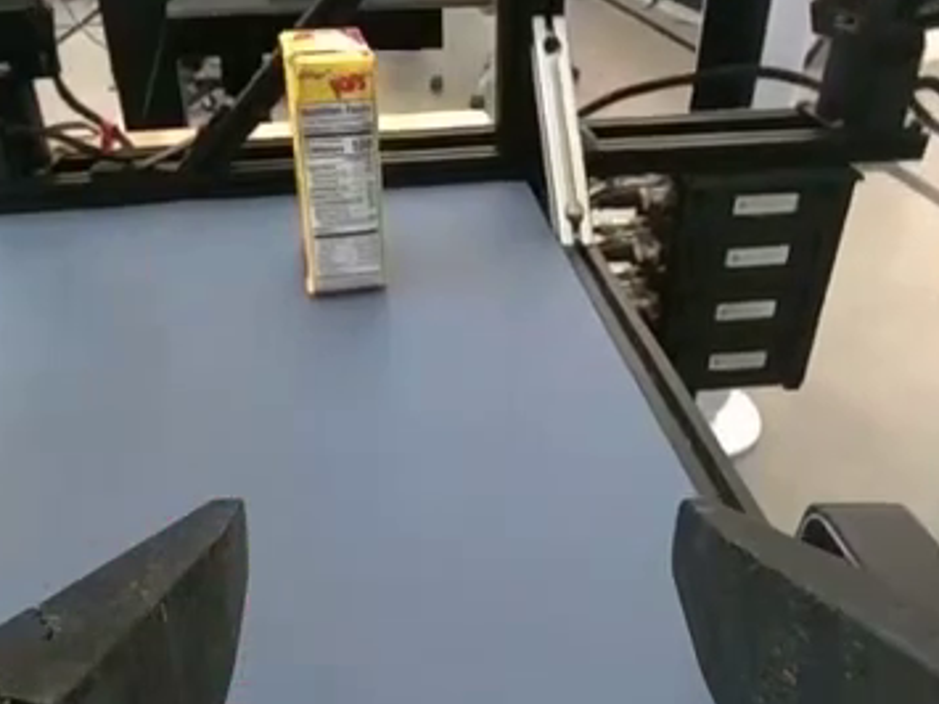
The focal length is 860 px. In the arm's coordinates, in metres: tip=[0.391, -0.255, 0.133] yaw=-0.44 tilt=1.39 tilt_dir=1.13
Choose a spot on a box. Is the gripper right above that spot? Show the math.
Box: pixel (329, 56)
Going straight down, the gripper lands: below the image
Error right in the image ≈ -0.037 m
Error up in the image ≈ 0.331 m
Image right, in the arm's axes = (cos(yaw), sin(yaw)) = (cos(-0.44), sin(-0.44)) = (0.905, -0.426)
Image up, in the arm's axes = (-sin(yaw), cos(yaw)) = (0.426, 0.905)
Move = error right × image right + error up × image up = -0.037 × (0.905, -0.426) + 0.331 × (0.426, 0.905) = (0.108, 0.315) m
New position = tip + move = (0.391, -0.255) + (0.108, 0.315) = (0.499, 0.060) m
Length of the move = √(0.108² + 0.315²) = 0.333 m
Lined up (within 0.02 m)? 0.333 ≥ 0.02, so no
